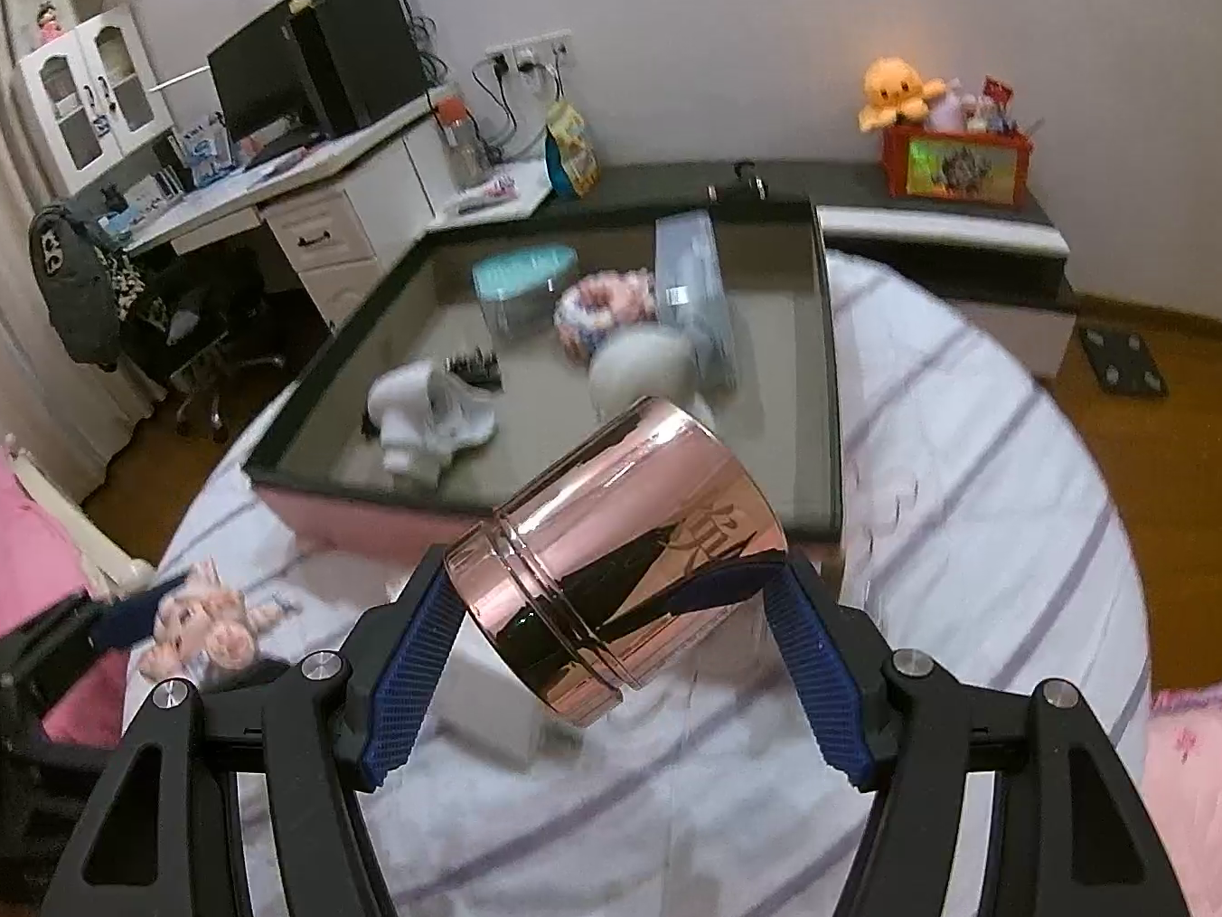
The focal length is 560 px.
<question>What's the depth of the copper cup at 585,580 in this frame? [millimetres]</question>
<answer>86 millimetres from the camera.</answer>
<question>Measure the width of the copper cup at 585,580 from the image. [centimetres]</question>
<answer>5.1 centimetres, roughly.</answer>
